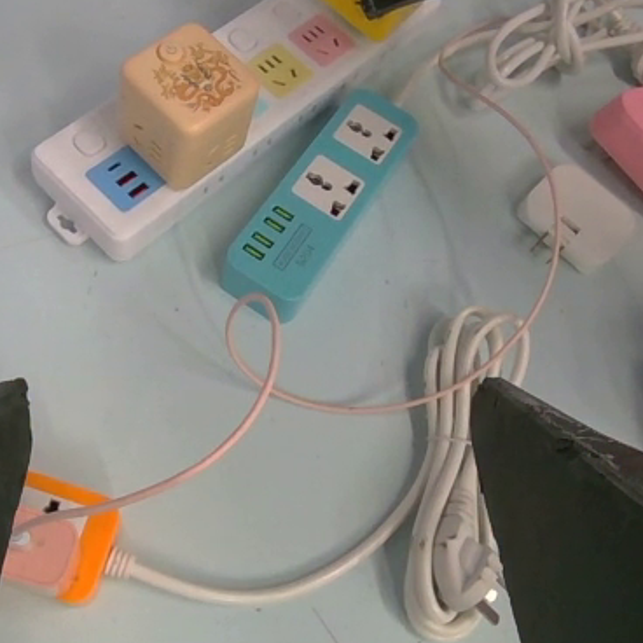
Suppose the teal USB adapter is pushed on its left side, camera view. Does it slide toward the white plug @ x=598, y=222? Yes
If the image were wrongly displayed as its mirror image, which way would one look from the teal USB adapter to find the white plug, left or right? Left
